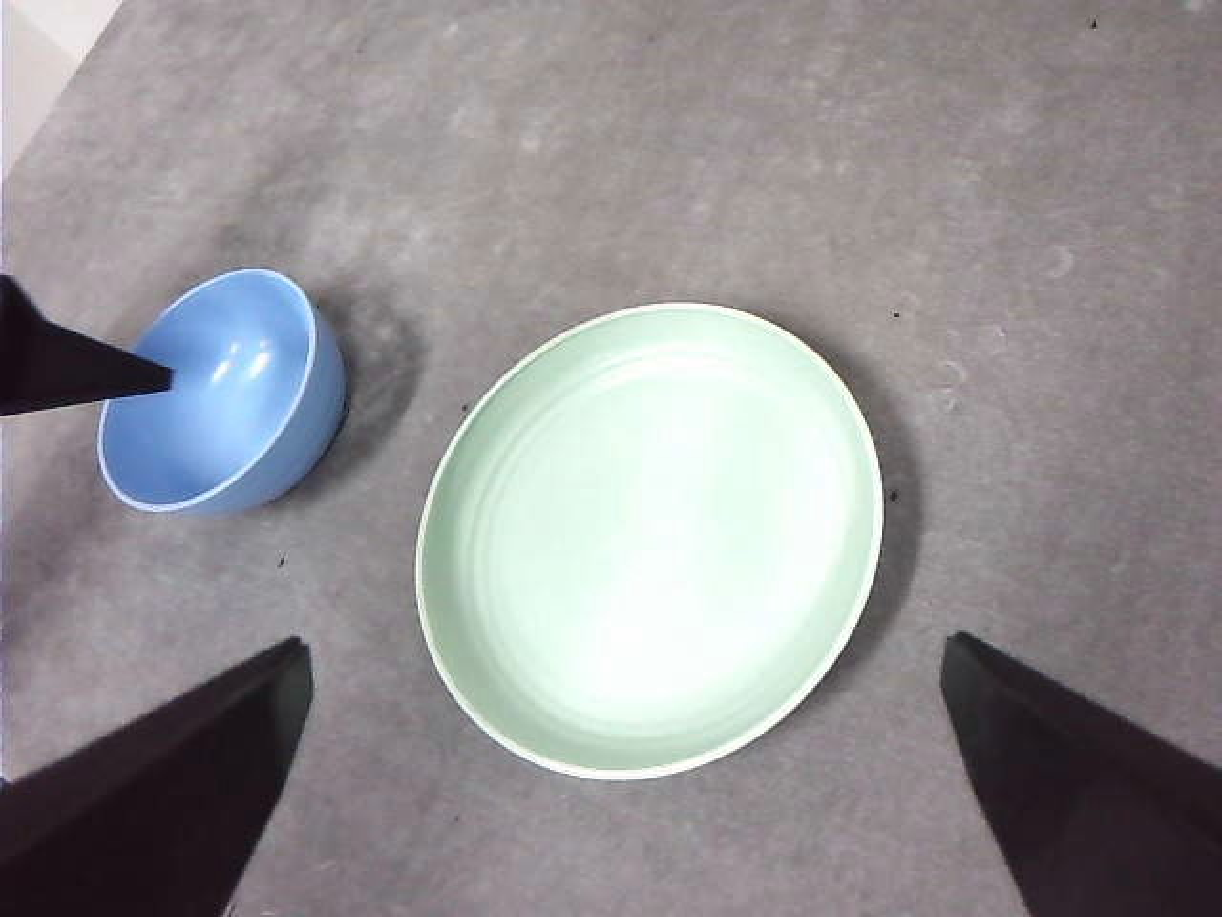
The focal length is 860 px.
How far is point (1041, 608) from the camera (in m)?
0.300
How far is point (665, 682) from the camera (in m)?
0.336
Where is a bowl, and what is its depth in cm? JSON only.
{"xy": [209, 390], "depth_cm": 48.6}
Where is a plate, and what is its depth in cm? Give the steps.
Pixel: (652, 537)
Opposite edges: (650, 306), (650, 778)
Size in the image = 778 - 306 = 472 px
Actual size ≈ 19.6 cm
Depth = focal length · actual size / size in the image = 860 · 19.6 / 472 = 35.7 cm
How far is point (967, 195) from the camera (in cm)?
37.4
